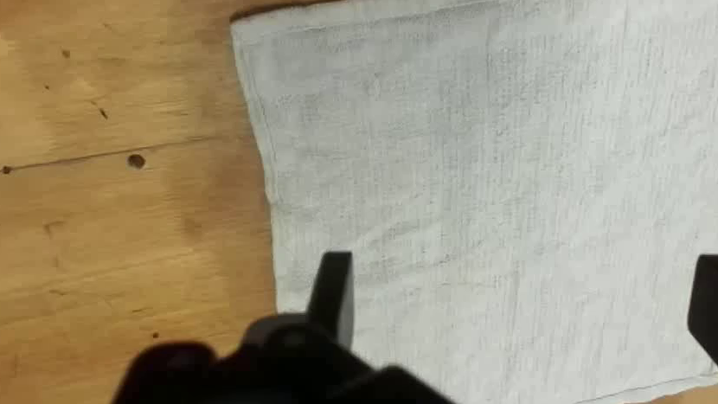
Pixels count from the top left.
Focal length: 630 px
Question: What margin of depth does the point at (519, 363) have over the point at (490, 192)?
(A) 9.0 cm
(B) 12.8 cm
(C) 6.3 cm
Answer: A

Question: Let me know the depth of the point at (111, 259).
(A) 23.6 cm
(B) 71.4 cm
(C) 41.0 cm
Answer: C

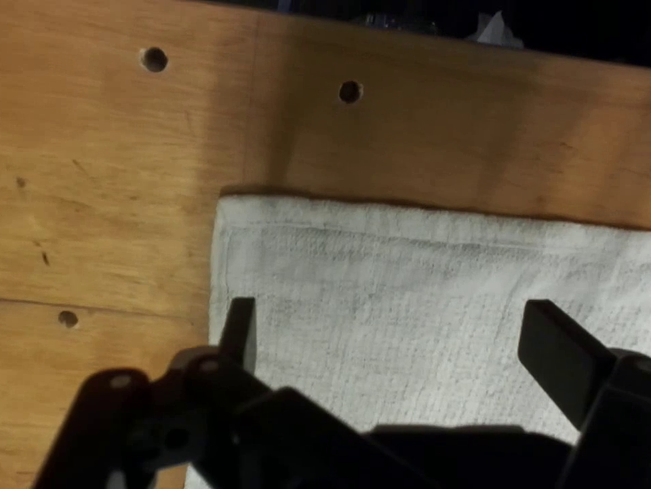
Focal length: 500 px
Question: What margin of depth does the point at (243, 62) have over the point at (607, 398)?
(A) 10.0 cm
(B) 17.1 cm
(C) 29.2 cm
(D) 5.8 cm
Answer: A

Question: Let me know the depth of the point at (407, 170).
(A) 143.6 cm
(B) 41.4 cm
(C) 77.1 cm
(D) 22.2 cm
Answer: D

